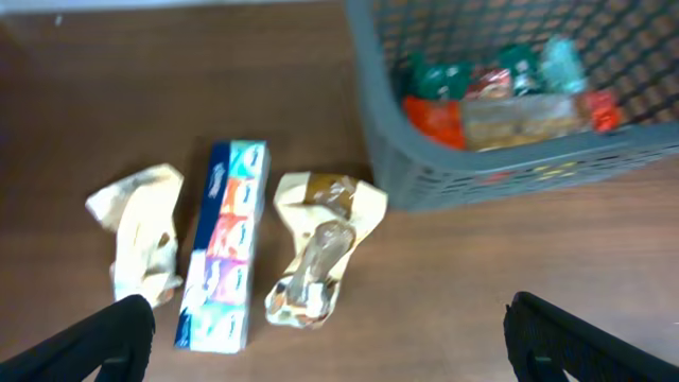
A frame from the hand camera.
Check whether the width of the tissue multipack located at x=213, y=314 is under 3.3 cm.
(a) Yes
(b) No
b
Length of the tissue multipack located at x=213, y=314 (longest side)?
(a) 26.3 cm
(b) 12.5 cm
a
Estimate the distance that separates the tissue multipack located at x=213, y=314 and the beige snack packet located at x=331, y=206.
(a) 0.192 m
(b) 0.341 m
a
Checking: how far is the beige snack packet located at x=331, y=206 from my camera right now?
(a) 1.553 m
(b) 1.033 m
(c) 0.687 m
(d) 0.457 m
d
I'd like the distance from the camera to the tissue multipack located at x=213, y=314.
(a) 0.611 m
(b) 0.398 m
b
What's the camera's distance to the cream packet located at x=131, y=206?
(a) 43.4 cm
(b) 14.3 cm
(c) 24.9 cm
a
